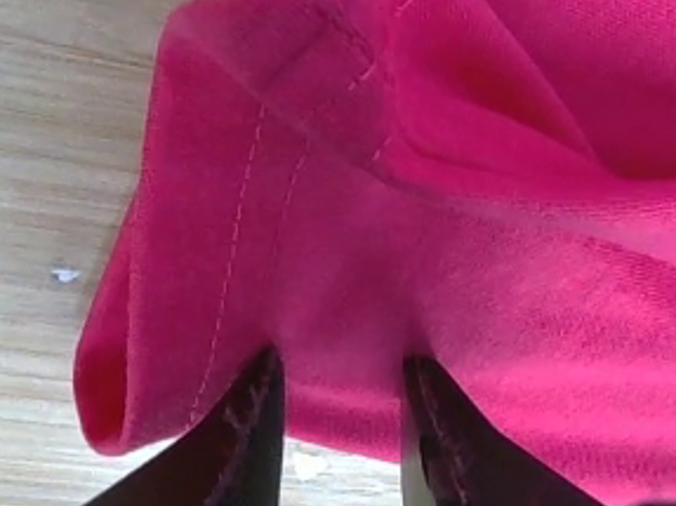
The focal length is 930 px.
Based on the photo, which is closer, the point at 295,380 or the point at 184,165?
the point at 184,165

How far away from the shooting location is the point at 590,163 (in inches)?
4.94

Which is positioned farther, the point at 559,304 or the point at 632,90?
the point at 559,304

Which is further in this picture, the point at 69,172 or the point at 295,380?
the point at 295,380

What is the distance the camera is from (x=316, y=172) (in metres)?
0.126

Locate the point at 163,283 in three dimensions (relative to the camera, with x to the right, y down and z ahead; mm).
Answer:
(-25, 4, 132)

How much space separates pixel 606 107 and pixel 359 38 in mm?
38

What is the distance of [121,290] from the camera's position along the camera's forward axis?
0.136 metres

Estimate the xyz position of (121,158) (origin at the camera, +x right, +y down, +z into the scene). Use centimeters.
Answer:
(-2.9, -1.3, 12.4)

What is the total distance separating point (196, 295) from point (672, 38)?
74 millimetres

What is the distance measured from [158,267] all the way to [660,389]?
88mm

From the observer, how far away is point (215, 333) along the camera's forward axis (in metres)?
0.140

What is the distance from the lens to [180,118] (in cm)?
11.8

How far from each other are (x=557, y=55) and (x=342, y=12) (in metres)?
0.030

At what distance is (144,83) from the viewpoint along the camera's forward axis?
0.386 feet

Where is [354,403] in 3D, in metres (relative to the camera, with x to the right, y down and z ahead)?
(0.003, 0.025, 0.155)

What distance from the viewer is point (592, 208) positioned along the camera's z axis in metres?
0.127

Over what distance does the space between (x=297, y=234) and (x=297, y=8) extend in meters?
0.037

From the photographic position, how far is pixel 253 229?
0.131 meters

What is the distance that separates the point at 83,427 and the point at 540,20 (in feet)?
0.306

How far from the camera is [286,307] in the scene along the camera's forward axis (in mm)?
141
